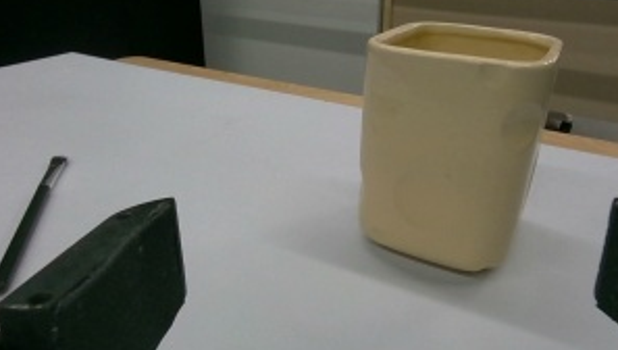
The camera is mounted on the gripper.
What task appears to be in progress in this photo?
Possibly tabletop object manipulation with a gripper.

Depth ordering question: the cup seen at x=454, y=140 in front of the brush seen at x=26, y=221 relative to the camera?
Yes.

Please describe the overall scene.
A glossy, cream-coloured cup with rounded corners stands on a white surface, and a thin, dark, brush-like object lies to the left. The dark jaws of a gripper are visible at the lower left and at the right edge. A wooden edge runs behind the white surface.

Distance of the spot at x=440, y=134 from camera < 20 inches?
Yes.

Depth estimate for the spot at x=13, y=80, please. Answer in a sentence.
Seen from the camera, the spot at x=13, y=80 lies at a depth of 21 inches.

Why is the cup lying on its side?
The cup is not lying on its side; it is standing upright.

